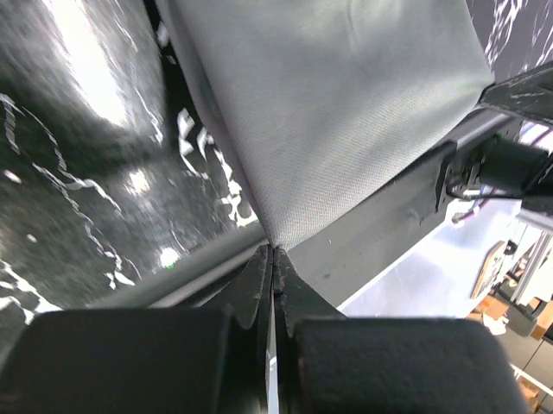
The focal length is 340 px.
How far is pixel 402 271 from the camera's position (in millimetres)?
443

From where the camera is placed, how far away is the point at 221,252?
228 mm

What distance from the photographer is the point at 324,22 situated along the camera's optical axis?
0.180m

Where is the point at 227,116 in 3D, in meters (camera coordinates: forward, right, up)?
(0.149, -0.022, 0.041)

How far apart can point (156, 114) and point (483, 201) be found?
20.60 inches

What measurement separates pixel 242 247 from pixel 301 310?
16.6 cm

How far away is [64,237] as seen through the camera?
0.519ft

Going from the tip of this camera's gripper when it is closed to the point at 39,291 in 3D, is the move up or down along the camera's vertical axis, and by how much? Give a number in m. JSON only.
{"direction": "down", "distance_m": 0.021}

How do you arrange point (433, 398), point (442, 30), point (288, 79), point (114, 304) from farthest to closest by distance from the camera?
point (442, 30)
point (114, 304)
point (288, 79)
point (433, 398)

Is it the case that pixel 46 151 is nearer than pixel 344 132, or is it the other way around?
pixel 46 151

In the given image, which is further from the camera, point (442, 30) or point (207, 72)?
point (442, 30)

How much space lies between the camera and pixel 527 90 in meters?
0.244

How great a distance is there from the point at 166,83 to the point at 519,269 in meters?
1.448

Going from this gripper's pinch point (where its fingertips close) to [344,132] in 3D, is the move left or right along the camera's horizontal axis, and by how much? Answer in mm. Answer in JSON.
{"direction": "right", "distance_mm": 36}

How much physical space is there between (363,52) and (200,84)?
0.100 metres

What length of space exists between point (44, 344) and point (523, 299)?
1.706 metres

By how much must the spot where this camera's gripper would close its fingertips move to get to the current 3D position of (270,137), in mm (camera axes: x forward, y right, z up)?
(5, -2, 52)

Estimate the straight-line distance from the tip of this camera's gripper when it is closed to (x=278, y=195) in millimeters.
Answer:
26

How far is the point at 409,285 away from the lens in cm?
48.4

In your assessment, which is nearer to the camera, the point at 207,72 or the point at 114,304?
the point at 207,72

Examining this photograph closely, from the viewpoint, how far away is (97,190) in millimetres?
159

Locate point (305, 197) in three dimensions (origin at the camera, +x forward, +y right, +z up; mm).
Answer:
(157, 13, 6)

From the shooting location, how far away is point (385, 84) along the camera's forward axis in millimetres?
199

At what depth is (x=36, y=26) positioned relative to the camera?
0.122 m

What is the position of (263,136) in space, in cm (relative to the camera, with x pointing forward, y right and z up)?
(15.2, -0.7, 3.3)

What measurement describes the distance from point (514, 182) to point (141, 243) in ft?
1.348

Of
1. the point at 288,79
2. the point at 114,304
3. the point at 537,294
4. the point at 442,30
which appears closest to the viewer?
the point at 288,79
